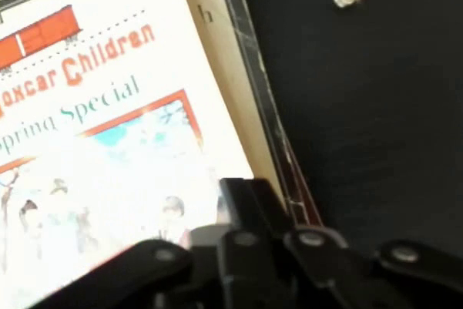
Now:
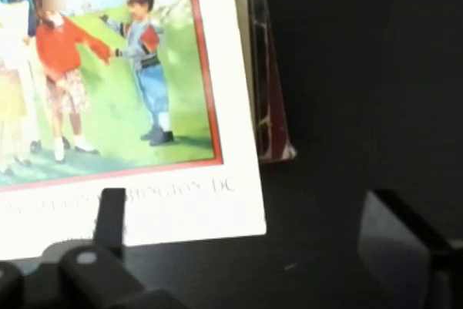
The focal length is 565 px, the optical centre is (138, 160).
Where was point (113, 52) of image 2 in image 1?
hidden
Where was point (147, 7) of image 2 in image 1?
[180, 212]
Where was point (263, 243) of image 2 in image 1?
out of view
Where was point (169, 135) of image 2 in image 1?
out of view
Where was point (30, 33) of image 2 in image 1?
[79, 251]
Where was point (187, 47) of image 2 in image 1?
hidden
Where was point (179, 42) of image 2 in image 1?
hidden
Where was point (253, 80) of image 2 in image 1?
hidden
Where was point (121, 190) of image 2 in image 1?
moved
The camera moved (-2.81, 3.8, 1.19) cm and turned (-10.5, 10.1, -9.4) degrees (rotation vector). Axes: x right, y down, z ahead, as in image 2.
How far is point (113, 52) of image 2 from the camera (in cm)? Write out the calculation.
Match in image 1: hidden, so can't triangulate
Depth by eye ≈ 23.2 cm
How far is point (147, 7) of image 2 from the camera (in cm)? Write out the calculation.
Match in image 1: (180, 212)
Lens distortion: small
Corrected for the turn = (180, 212) rotated by (10.5, -10.1, 9.4) degrees = (80, 106)
Disparity in y = 106 − 7 = 99 px
Pixels from centre = 106 − 160 = -54 px
Depth = (focal length × move down − pixels from centre × move ahead) ÷ disparity = (565 × 3.8 − (-54) × 1.19) ÷ 99 = (2147 − (-64.26)) ÷ 99 = 2211.26 ÷ 99 = 22.3 cm
